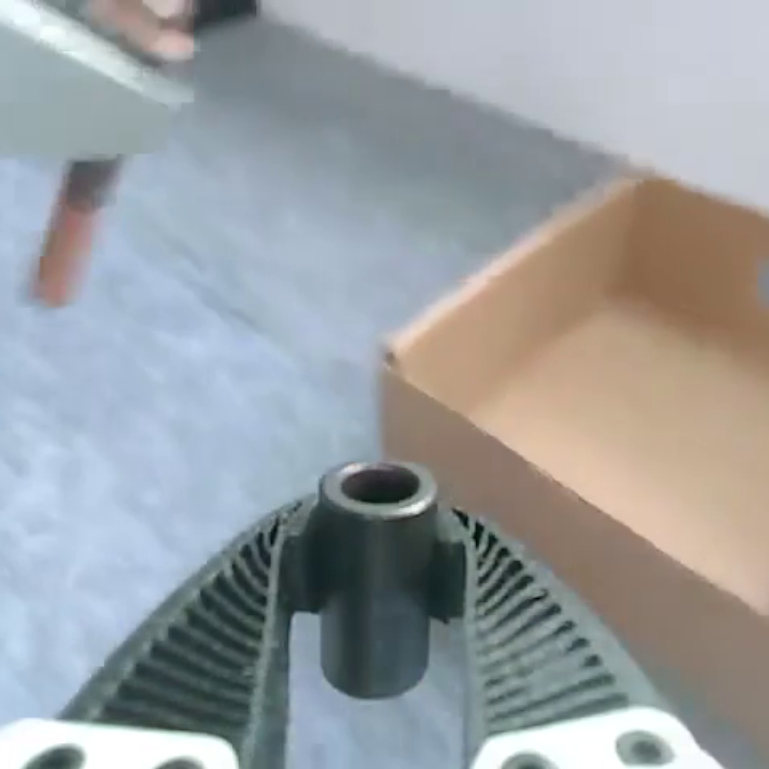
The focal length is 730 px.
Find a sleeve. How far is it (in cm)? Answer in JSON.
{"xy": [374, 609], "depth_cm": 10.7}
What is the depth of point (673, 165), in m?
0.479
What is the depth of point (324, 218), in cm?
46.3
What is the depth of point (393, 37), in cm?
61.9
